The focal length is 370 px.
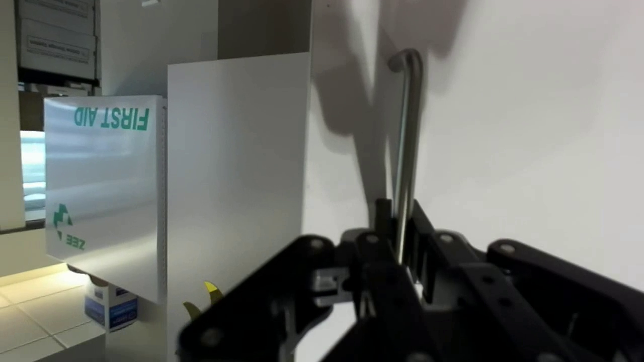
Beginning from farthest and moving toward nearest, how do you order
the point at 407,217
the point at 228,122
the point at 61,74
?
the point at 61,74 → the point at 228,122 → the point at 407,217

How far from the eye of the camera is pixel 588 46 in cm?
15.4

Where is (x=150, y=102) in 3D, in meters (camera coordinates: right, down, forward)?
(-0.333, -0.153, 0.704)

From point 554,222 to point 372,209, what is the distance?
7.8 cm

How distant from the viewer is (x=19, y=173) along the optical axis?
8.664 ft

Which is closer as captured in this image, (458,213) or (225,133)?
(458,213)

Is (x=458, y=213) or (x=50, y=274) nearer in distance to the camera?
(x=458, y=213)

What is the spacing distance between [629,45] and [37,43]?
3437 mm

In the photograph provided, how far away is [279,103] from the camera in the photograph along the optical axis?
524mm

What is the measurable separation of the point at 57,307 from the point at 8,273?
0.456 m

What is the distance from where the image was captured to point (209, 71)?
0.619 metres

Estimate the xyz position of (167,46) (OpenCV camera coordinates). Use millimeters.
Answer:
(-376, -325, 882)

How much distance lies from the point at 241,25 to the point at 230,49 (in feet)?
0.206

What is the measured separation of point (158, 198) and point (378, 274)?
698 mm

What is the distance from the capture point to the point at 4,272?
8.706 ft

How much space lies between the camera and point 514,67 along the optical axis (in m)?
0.160

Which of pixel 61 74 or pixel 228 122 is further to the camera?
pixel 61 74

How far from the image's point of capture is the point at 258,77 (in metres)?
0.549

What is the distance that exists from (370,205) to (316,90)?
60 mm

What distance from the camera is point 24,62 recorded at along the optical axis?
2610 millimetres

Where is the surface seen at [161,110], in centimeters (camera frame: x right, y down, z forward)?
(-30.9, -13.5, 69.7)

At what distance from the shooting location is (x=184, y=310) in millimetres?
691

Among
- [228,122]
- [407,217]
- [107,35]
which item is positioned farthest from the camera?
[107,35]
